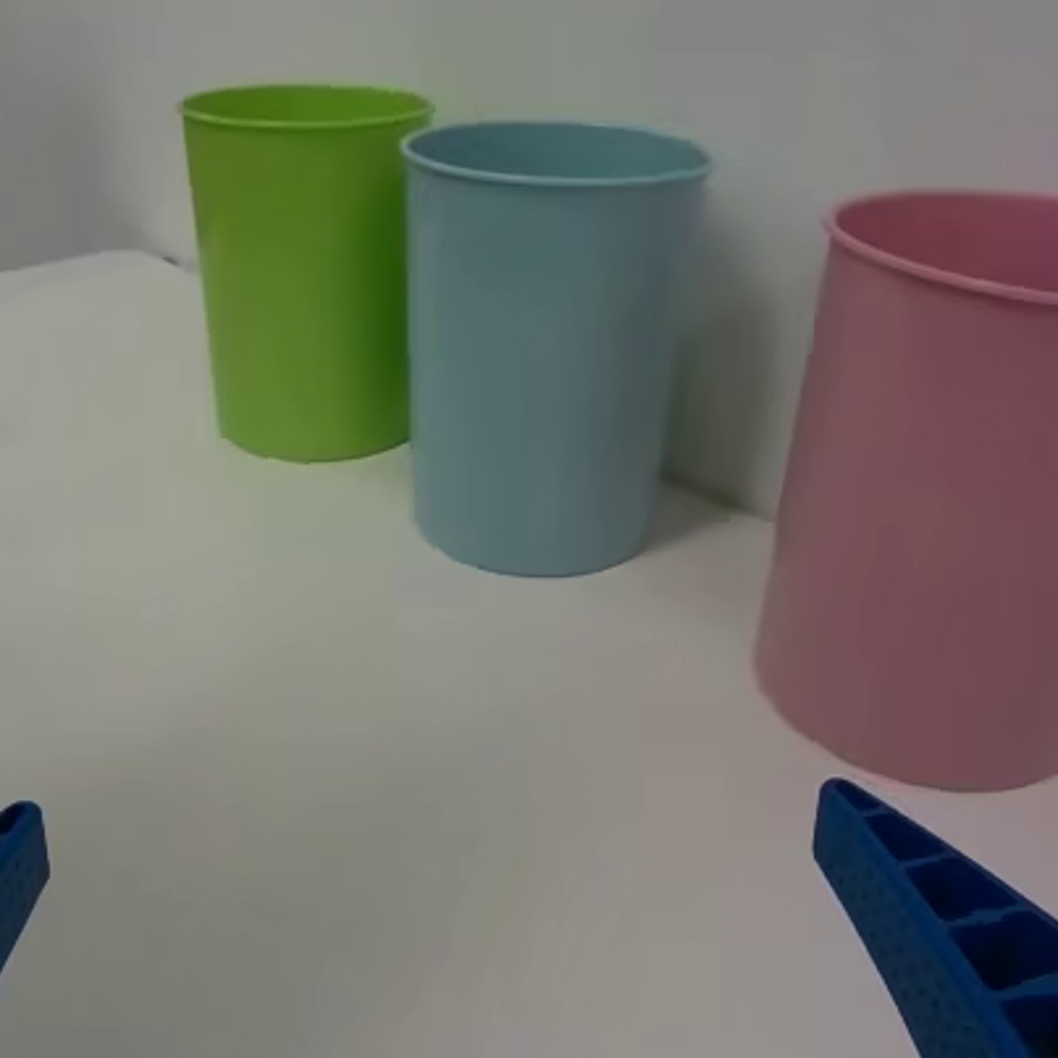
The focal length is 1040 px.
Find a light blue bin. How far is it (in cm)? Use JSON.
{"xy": [550, 350], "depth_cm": 51.7}
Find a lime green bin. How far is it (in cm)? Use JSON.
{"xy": [305, 274], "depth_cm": 63.7}
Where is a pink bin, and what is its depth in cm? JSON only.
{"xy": [935, 497], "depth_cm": 38.9}
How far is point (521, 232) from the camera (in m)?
0.49
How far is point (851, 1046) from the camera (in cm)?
34.2
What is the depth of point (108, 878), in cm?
39.9
